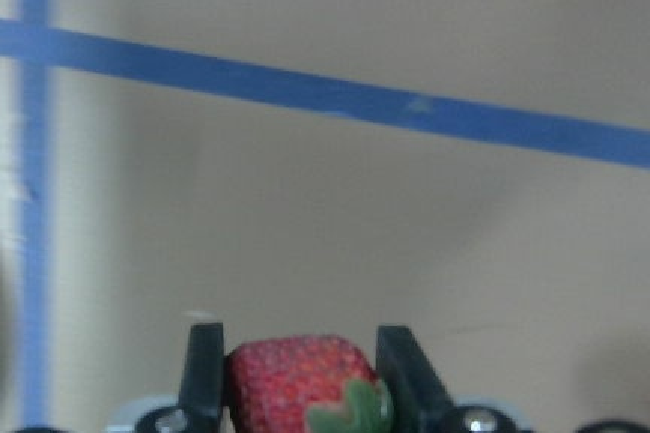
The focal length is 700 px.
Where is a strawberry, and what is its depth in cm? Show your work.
Location: (309, 403)
Opposite edges: (233, 420), (391, 420)
Size in the image = 391 − 233 = 158 px
Actual size ≈ 2.9 cm
Depth = focal length × actual size ÷ size in the image = 700 × 2.9 ÷ 158 = 12.8 cm
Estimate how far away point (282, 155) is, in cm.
18.7
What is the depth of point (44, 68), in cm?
18.4
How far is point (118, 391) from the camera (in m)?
0.223
